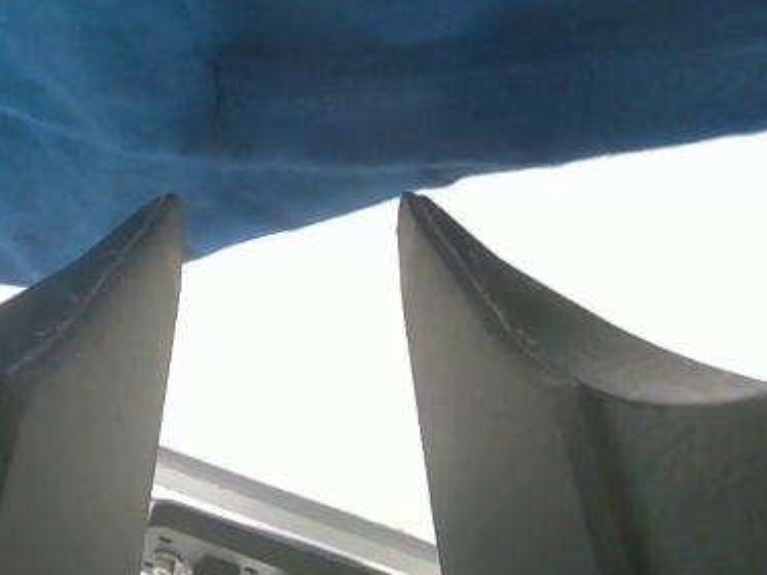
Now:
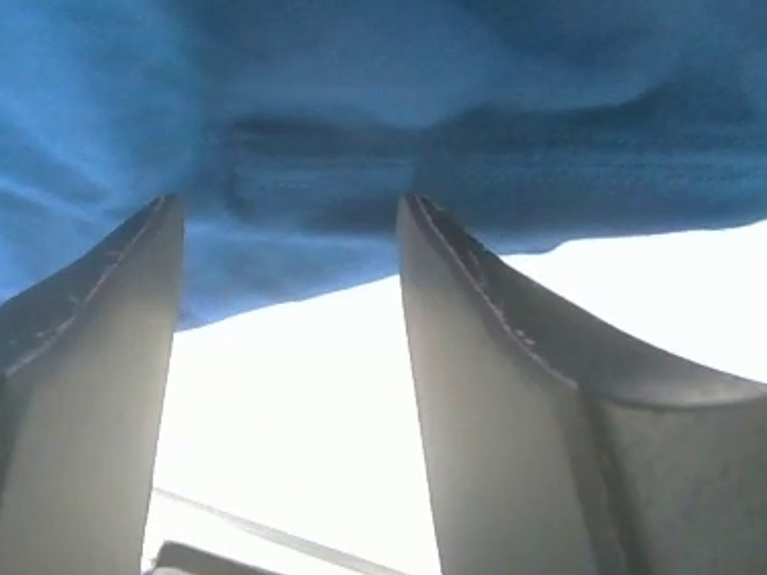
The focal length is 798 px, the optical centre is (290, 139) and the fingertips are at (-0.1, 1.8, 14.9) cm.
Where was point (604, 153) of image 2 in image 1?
[632, 56]
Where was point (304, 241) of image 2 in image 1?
[303, 169]
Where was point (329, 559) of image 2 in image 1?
[321, 518]
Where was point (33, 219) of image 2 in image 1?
[14, 142]
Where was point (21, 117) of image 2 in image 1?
out of view
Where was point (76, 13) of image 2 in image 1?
out of view
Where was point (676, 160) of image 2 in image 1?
[711, 55]
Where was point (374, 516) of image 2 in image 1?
[367, 471]
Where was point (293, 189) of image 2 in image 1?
[291, 117]
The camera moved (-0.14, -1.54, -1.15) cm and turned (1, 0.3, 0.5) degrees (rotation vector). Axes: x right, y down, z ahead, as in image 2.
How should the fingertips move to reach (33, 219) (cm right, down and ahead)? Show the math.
In image 1: (14, 142)
Lens distortion: small
Corrected for the turn = (14, 142) rotated by (-1, -0.3, -0.5) degrees = (9, 158)
Shift in y = 158 - 219 = -61 px
Pixels from centre = 158 - 139 = 19 px
Depth = (focal length · move down - pixels from centre · move ahead) / shift = (798 · (-1.54) - 19 · (-1.15)) / (-61) = (-1228.92 - (-21.85)) / (-61) = -1207.07 / (-61) = 19.8 cm
Right of the camera = (x - centre x) · depth / focal length = (33 - 290) · 19.8 / 798 = -6.4 cm
Down from the camera = (y - centre y) · depth / focal length = (219 - 139) · 19.8 / 798 = 2.0 cm
Offset = (right, down, depth) - fingertips = (-6.4, 2.0, 19.8) - (-0.1, 1.8, 14.9) = (-6.3, 0.2, 4.9) cm
Would the fingertips close on that exact spot? no
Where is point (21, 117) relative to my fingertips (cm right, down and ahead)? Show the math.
In image 1: out of view, so can't triangulate
Depth by eye ≈ 16.0 cm
Right of the camera = (x - centre x) · depth / focal length = (21 - 290) · 16.0 / 798 = -5.4 cm
Down from the camera = (y - centre y) · depth / focal length = (117 - 139) · 16.0 / 798 = -0.4 cm
Offset = (right, down, depth) - fingertips = (-5.4, -0.4, 16.0) - (-0.1, 1.8, 14.9) = (-5.3, -2.2, 1.1) cm
Would the fingertips close on that exact spot? no
